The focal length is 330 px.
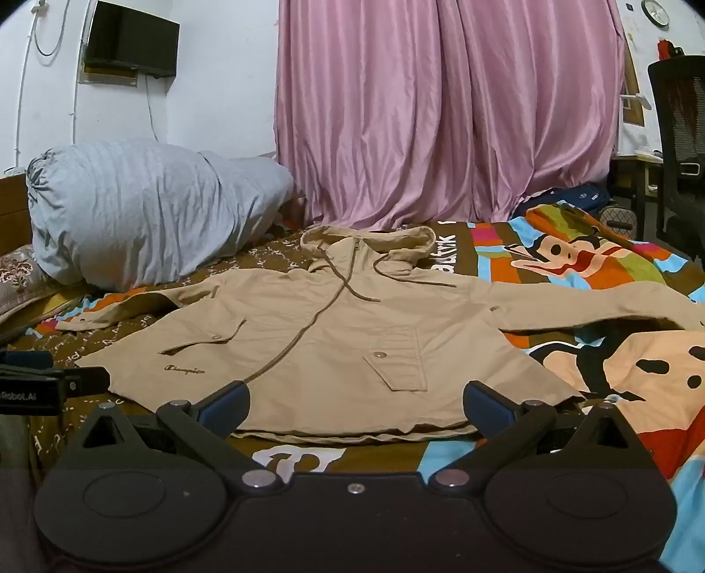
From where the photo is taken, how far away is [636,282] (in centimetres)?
40.0

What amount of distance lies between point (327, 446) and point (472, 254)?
2.275ft

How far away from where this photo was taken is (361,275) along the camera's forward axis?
0.651 meters

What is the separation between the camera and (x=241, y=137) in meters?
1.505

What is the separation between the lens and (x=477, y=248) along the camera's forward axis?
83.2 centimetres

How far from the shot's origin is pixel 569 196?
113.0cm

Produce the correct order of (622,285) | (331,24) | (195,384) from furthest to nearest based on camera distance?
(331,24) → (622,285) → (195,384)

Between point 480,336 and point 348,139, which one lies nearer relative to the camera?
point 480,336

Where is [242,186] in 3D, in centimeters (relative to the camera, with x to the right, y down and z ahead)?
(-39.4, -40.2, 102.6)

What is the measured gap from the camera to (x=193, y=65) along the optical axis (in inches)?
55.39

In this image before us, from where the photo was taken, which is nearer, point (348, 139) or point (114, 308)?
point (114, 308)

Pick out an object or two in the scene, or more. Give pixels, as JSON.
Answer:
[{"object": "wall-mounted television", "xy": [131, 39]}]

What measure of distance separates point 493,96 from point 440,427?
145.8cm

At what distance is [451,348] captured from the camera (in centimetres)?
35.1

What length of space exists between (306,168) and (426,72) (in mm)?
692

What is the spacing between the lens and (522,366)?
279mm

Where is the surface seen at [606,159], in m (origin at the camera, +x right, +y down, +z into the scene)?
(1.085, -0.629, 1.025)

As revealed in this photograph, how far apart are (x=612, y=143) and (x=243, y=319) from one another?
160.8cm
